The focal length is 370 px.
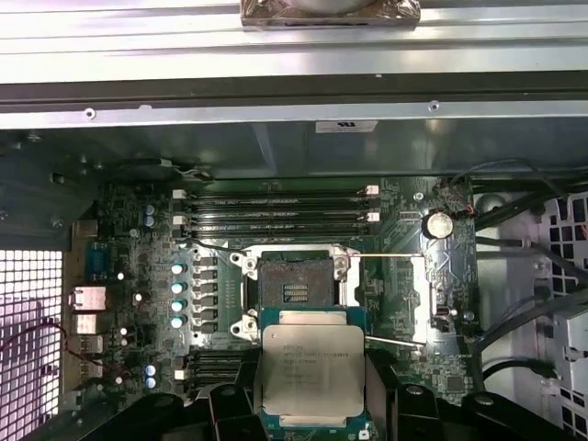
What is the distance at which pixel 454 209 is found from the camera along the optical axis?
0.29m

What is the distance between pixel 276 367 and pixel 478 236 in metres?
0.22

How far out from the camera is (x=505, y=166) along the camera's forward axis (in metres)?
0.27

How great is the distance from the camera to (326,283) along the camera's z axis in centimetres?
28.2

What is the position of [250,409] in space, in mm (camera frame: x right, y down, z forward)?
(-12, 52, 102)

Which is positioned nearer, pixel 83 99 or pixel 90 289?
pixel 83 99

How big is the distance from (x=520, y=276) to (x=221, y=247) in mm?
245

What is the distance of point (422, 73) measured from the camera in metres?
0.14

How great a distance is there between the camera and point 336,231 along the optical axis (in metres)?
0.29

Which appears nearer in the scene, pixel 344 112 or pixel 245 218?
pixel 344 112

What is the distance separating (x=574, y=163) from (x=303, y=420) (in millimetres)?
259

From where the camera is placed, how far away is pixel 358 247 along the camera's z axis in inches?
11.34

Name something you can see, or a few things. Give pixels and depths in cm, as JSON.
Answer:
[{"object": "cpu cover", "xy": [404, 296], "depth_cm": 28.4}]

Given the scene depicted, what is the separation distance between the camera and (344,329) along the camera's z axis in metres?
0.15

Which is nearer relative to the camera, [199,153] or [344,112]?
[344,112]

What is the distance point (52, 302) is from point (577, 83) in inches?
12.28

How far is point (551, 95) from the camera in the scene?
0.470ft

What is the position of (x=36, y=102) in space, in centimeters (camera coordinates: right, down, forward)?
(-10.4, -5.0, 14.6)
